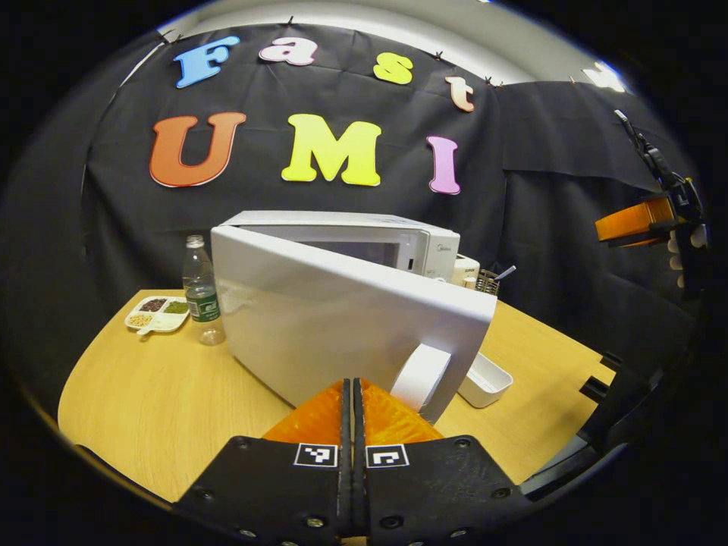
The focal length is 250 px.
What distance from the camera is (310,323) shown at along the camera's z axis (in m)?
0.182

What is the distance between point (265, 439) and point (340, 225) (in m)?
0.303

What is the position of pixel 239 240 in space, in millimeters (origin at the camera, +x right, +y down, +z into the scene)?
(-124, -38, 217)

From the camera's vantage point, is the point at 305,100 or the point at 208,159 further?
the point at 305,100

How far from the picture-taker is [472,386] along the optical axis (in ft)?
0.916

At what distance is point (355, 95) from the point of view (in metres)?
0.650

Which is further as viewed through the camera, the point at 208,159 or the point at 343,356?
the point at 208,159

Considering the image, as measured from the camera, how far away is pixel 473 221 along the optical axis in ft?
3.174

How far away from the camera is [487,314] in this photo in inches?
4.49

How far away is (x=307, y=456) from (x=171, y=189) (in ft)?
2.527

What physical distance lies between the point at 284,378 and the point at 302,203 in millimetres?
615

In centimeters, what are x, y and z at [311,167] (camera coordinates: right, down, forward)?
(-16.4, -37.7, 68.6)

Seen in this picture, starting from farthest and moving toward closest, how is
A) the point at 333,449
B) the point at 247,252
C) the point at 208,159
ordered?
1. the point at 208,159
2. the point at 247,252
3. the point at 333,449

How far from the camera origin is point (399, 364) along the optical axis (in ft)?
0.479

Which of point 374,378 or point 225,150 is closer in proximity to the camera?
point 374,378

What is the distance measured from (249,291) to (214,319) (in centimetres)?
20.2

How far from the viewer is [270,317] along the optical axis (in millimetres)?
214

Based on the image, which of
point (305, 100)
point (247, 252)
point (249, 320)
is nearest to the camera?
point (247, 252)

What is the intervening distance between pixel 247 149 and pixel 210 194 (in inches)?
7.49

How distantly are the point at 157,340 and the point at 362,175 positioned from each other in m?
0.788

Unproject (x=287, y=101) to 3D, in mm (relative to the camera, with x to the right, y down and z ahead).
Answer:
(-245, -637, 569)

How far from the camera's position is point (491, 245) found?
1037 mm

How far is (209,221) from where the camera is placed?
583mm
